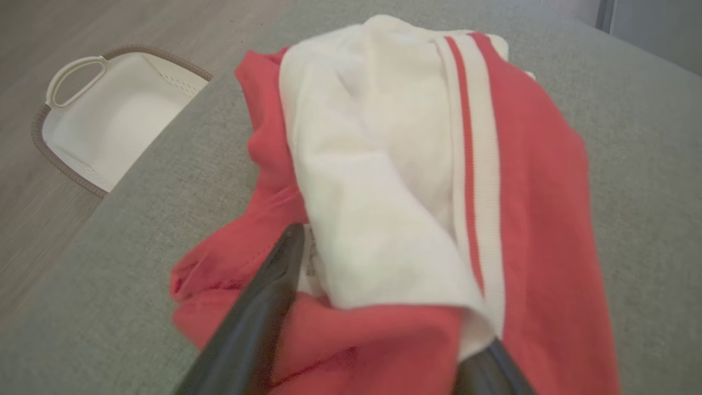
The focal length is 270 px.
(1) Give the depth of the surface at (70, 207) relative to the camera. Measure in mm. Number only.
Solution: 513
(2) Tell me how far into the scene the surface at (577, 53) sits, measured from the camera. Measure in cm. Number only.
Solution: 19.3
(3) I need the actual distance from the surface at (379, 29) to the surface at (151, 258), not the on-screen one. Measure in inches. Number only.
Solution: 6.3
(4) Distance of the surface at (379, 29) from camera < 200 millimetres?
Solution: Yes
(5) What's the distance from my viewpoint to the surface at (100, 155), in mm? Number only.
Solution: 464
